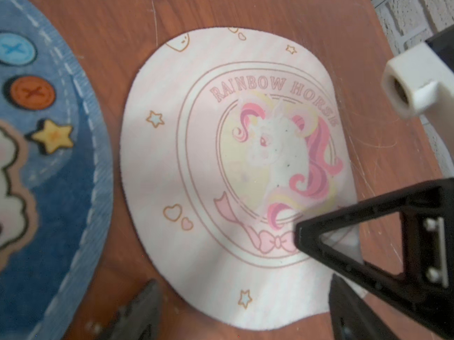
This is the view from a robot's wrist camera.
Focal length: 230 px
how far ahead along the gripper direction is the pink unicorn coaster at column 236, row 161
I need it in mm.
Roughly 61 millimetres ahead of the tips.

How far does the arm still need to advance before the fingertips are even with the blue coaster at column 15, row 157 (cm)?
About 1.1 centimetres.

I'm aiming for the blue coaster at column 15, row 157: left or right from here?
Left, I think.

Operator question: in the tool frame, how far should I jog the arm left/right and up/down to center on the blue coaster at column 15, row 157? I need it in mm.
Go 82 millimetres left and 49 millimetres up.

